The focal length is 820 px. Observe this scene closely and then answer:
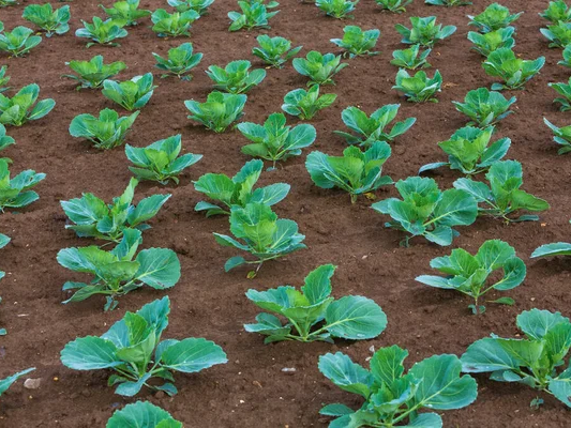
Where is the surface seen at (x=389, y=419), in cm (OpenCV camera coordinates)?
(37, 74, 292)

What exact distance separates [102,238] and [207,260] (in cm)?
59

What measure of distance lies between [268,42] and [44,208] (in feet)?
8.64

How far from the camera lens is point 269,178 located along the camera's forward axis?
4.99 m

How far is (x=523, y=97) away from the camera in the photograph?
5892 millimetres

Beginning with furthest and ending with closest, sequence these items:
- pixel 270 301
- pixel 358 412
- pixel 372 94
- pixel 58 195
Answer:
pixel 372 94, pixel 58 195, pixel 270 301, pixel 358 412

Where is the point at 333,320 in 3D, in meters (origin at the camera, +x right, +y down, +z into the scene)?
(0.20, 0.45, 3.47)

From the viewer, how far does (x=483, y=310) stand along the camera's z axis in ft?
11.9

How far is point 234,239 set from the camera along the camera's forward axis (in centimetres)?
437

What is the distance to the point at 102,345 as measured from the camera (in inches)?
126

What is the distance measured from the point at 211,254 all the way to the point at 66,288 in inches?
29.9

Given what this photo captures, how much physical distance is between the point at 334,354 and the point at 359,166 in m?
1.53

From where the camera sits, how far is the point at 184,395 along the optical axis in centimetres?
324

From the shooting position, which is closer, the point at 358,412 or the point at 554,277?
the point at 358,412

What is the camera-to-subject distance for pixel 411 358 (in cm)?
338

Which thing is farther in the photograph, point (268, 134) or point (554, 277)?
point (268, 134)

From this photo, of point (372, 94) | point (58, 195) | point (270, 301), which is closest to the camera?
point (270, 301)

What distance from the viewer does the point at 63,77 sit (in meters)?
6.74

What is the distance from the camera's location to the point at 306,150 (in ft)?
17.6

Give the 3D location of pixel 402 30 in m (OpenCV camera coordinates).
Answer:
(1.00, -1.57, 7.00)

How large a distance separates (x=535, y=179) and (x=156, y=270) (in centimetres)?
233

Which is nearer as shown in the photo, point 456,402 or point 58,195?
point 456,402

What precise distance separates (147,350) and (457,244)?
1801 mm
